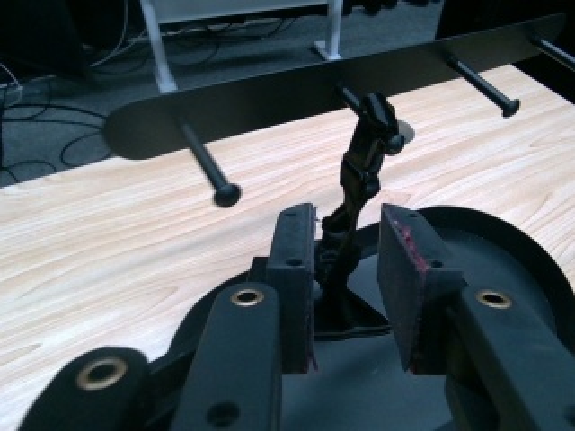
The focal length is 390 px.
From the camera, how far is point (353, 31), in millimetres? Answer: Around 1986 mm
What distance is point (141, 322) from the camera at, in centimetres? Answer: Around 29.1 cm
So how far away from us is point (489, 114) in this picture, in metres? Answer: Around 0.460 m
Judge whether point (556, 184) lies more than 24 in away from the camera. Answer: No
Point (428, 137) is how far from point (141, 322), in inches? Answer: Around 13.5 in
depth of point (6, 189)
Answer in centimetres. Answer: Around 37.4 cm
